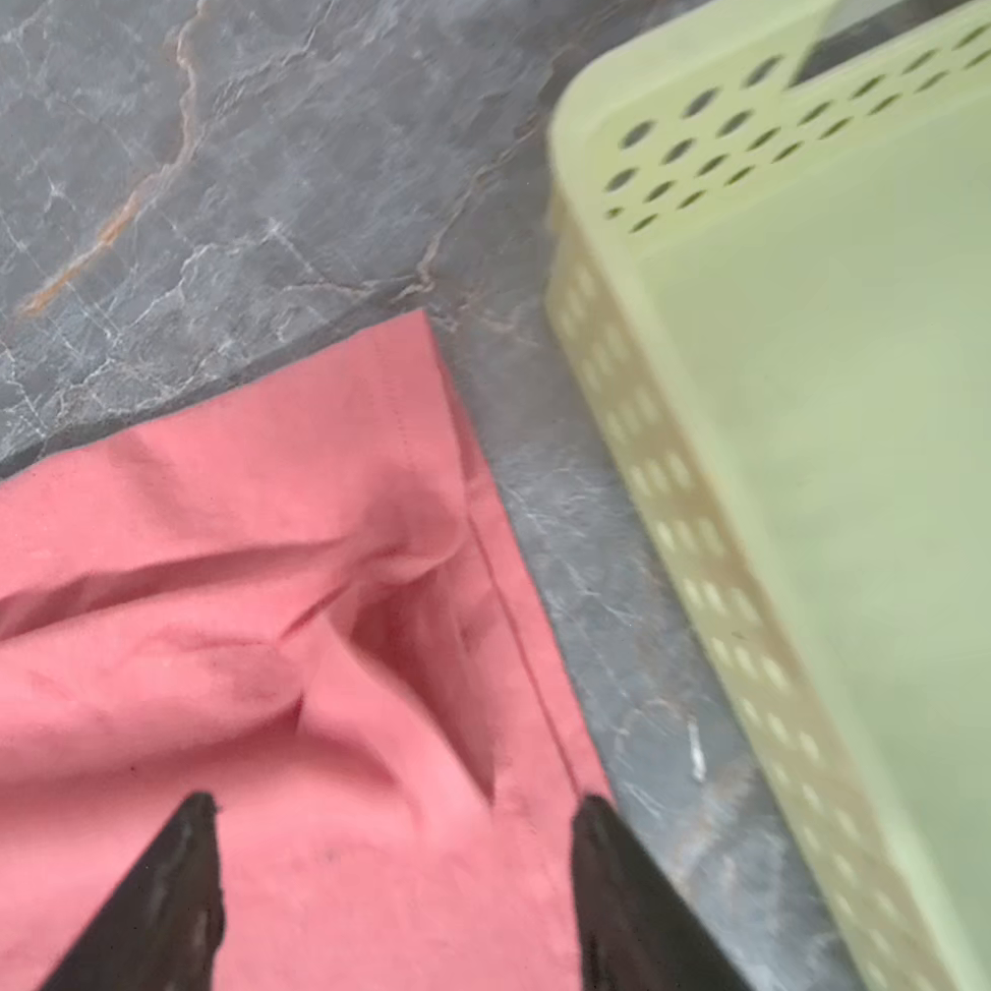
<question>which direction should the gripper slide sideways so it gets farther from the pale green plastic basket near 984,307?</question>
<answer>left</answer>
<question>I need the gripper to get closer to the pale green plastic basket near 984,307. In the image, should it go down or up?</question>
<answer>up</answer>
